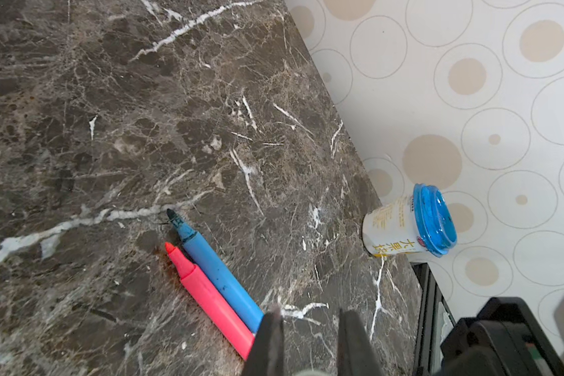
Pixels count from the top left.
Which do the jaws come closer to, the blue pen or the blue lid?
The closer one is the blue pen.
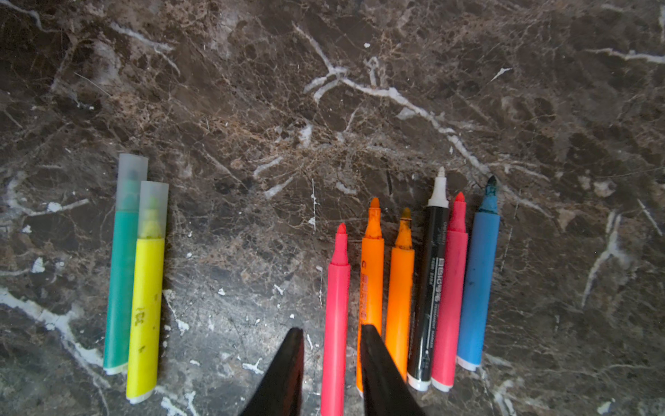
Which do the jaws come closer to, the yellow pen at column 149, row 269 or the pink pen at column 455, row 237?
The closer one is the pink pen.
